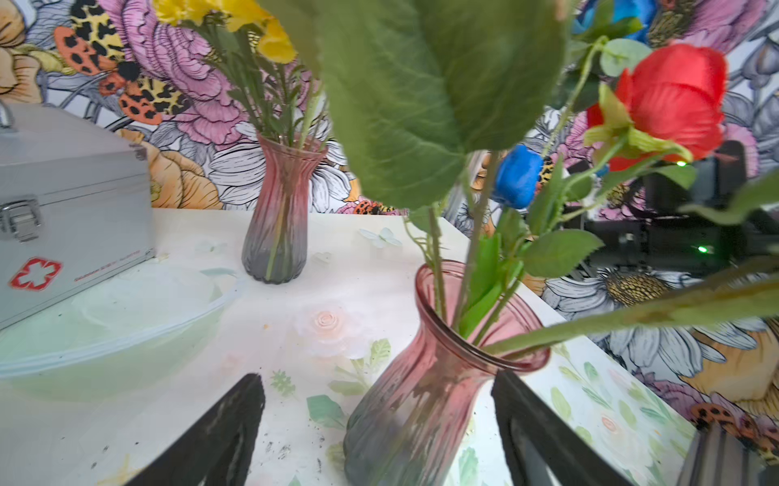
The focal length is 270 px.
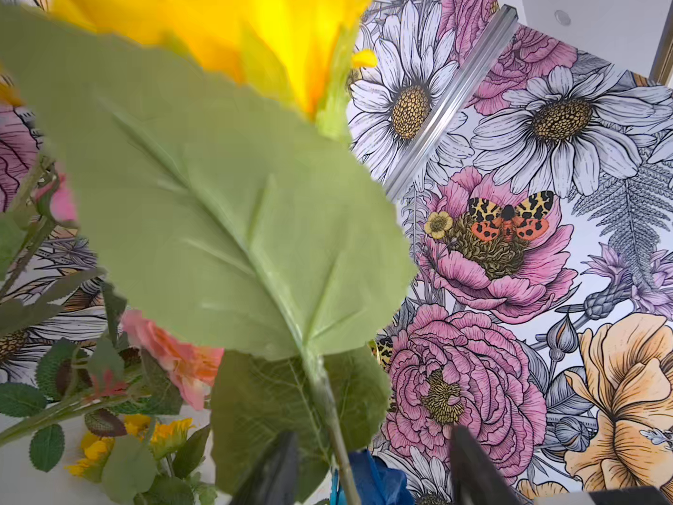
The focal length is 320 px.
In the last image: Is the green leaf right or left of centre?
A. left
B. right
A. left
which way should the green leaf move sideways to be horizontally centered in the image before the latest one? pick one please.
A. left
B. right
A. left
